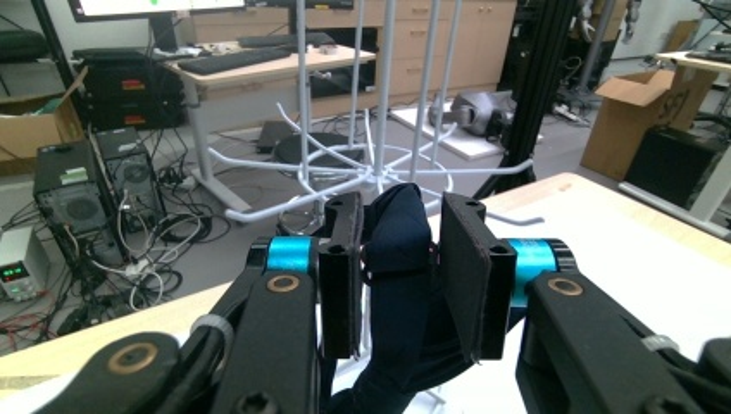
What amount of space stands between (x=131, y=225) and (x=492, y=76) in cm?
307.0

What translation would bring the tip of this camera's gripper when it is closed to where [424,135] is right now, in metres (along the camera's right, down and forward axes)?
(0.384, -0.484, 2.378)

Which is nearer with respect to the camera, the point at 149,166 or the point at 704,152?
the point at 149,166

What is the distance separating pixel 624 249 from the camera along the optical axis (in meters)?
0.53

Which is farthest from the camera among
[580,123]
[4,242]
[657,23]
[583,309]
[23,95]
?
[657,23]

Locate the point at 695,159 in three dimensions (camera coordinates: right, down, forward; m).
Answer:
(1.521, -0.219, 1.712)

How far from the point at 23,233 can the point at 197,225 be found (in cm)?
55.9

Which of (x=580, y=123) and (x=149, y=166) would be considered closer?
(x=149, y=166)

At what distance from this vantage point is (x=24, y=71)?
7.035 feet

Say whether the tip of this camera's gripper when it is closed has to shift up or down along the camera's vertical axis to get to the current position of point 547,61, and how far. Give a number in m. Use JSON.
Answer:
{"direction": "up", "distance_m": 0.524}

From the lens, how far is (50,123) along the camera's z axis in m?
1.81

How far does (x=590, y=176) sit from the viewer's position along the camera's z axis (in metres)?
2.14

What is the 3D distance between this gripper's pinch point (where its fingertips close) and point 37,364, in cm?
44.4

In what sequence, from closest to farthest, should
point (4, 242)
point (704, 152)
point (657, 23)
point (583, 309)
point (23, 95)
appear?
1. point (583, 309)
2. point (4, 242)
3. point (704, 152)
4. point (23, 95)
5. point (657, 23)

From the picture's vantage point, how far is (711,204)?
5.561 ft

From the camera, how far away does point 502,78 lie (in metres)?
3.48

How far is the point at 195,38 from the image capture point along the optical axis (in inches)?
82.17

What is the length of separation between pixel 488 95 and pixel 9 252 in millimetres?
2457

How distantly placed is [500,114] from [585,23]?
1459 millimetres

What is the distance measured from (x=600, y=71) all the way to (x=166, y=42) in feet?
11.79

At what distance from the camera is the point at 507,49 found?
131.12 inches

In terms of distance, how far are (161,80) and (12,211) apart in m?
1.07

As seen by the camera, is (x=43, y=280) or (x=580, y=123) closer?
(x=43, y=280)

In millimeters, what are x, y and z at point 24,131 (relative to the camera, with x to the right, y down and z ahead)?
(-1632, -360, 1779)

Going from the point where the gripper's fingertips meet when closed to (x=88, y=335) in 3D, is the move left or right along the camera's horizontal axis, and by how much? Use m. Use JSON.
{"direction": "left", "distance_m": 0.306}

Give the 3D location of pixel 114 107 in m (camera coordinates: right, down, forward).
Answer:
(-1.533, -0.606, 2.267)

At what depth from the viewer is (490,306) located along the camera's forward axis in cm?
7.6
